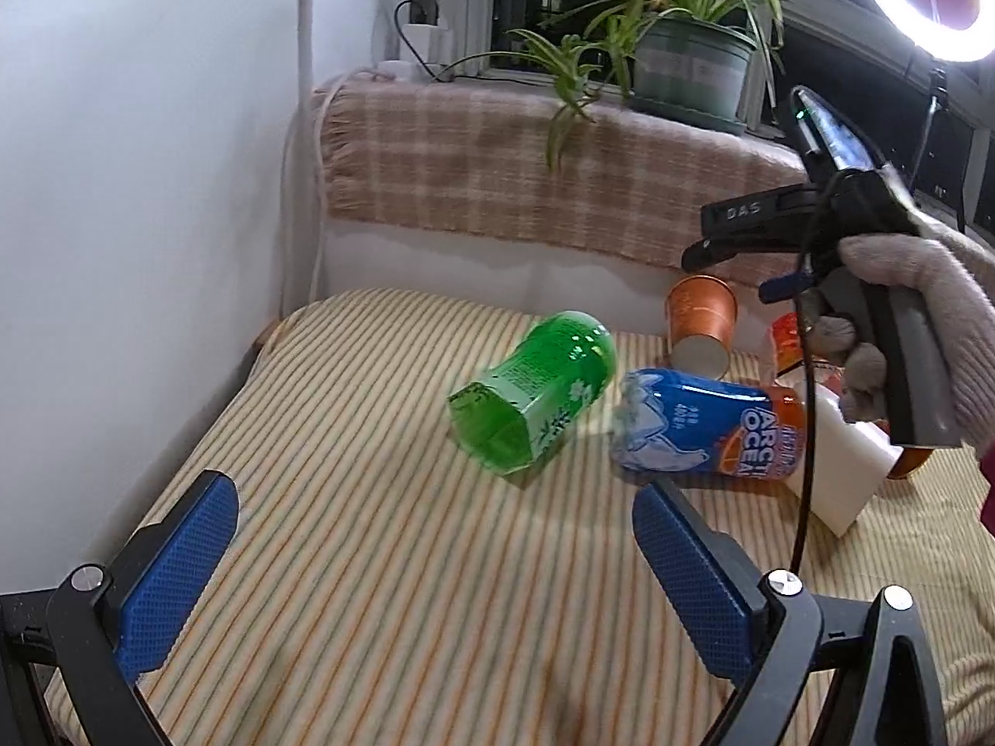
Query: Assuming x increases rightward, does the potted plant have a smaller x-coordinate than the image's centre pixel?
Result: no
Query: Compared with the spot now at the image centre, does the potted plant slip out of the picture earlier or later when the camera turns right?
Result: later
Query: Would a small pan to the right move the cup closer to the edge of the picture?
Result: no
